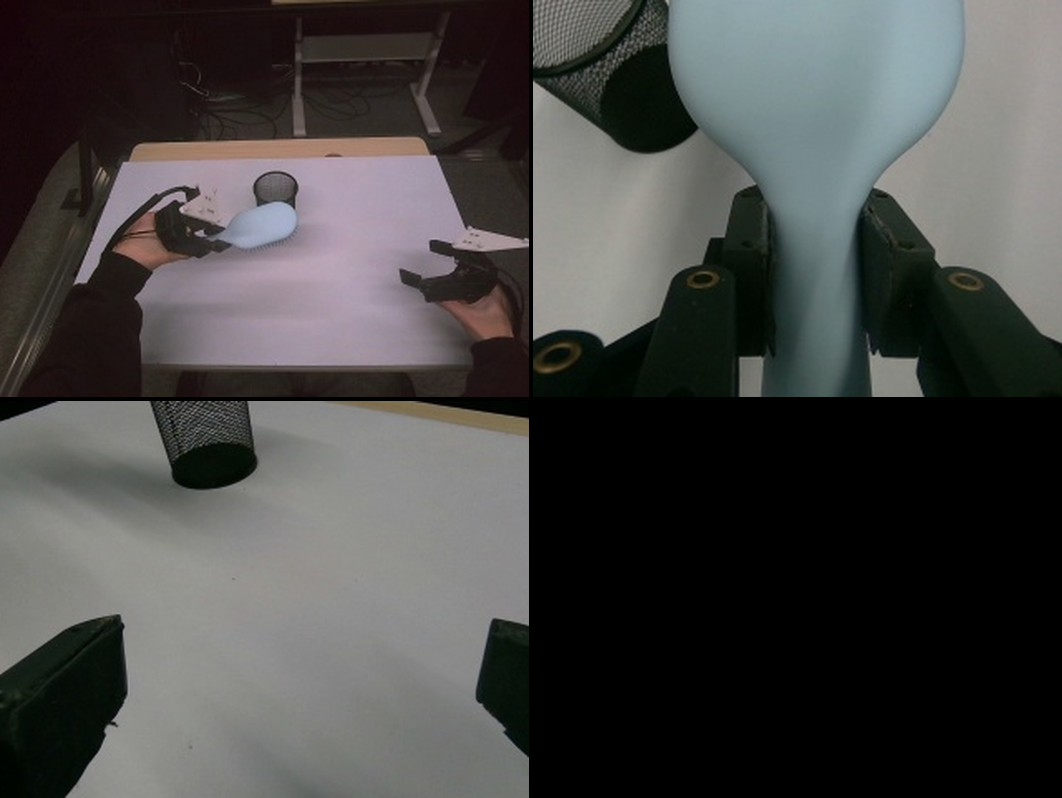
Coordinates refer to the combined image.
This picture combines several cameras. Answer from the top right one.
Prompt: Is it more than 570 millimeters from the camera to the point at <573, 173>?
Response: Nope

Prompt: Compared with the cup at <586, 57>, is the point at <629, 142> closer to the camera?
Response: Nope

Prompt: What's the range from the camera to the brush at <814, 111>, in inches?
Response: 3.2 inches

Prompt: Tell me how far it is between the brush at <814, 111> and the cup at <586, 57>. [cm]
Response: 13.2 centimeters

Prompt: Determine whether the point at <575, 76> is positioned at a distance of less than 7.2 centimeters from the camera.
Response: Nope

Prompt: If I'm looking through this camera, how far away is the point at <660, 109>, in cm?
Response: 22.5 centimeters

